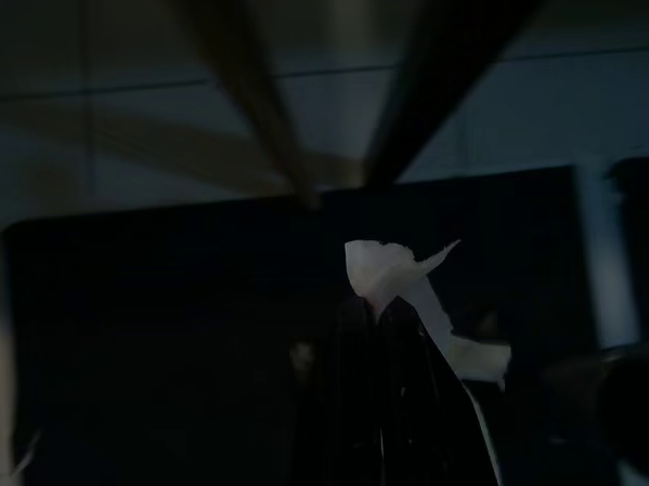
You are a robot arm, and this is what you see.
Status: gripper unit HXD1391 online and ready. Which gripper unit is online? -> HXD1391
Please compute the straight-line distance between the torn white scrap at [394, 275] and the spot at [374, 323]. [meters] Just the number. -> 0.023
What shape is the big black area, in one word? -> Rectangular
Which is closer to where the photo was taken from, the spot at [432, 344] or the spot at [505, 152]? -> spot at [432, 344]
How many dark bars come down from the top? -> Two bars
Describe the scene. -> The photo is very dim. Dark gripper fingers point up from the bottom edge, with a torn, pale piece of thin material at their tips. Behind them is a large black surface, and beyond it a greyish tiled area with two dark bars coming down from the top.
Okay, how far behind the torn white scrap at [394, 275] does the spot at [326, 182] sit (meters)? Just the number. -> 0.558
